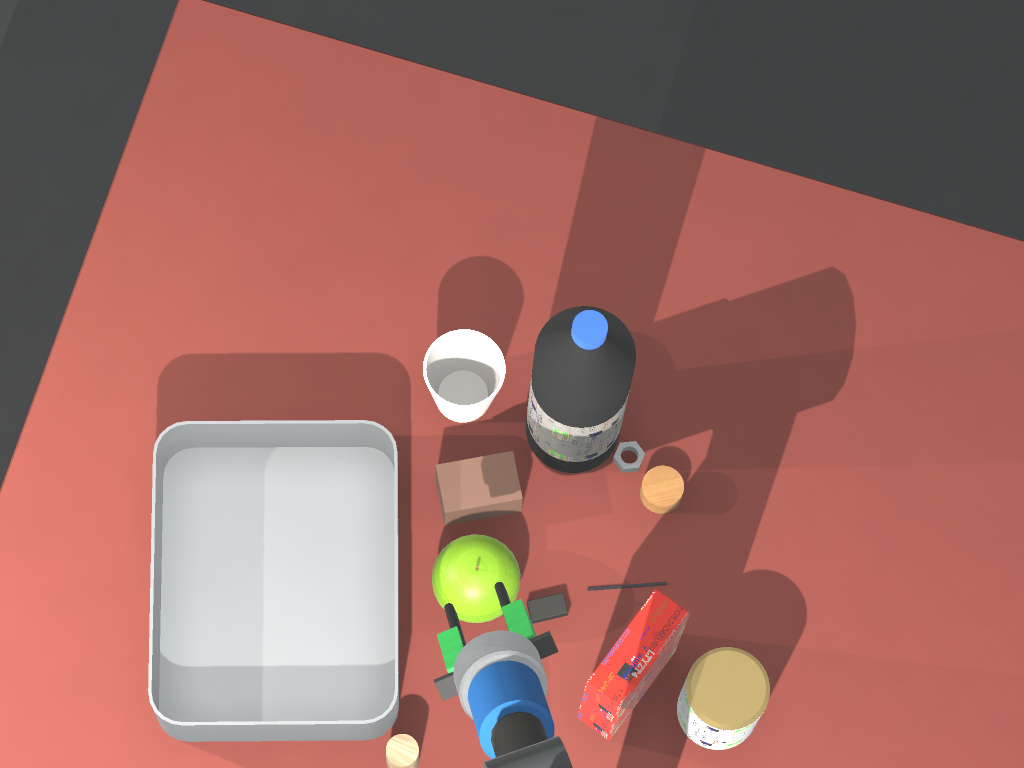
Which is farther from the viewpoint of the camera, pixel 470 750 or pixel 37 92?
pixel 37 92

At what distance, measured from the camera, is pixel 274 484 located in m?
2.869

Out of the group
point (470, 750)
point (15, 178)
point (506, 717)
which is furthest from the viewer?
point (15, 178)

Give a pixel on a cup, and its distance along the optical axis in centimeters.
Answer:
(463, 373), 290.4 centimeters

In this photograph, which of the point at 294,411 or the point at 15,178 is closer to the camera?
the point at 294,411

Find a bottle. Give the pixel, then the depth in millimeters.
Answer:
(579, 388), 2649 millimeters

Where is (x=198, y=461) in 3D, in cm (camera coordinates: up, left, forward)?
(-7.2, 29.1, 287.4)

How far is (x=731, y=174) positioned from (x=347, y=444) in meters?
0.456

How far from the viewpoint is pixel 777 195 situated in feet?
9.738

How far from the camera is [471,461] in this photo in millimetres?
2834

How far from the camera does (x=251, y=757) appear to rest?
2800mm

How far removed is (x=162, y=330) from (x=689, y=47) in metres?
1.116

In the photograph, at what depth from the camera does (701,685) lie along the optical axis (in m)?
2.718

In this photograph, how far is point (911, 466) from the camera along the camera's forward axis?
2895mm

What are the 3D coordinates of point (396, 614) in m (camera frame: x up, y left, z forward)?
(-0.205, 0.103, 2.756)

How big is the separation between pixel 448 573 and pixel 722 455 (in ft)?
0.966

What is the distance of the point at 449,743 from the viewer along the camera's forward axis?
2.808 metres

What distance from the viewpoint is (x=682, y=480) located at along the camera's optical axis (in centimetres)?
285.8

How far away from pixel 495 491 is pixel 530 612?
115mm
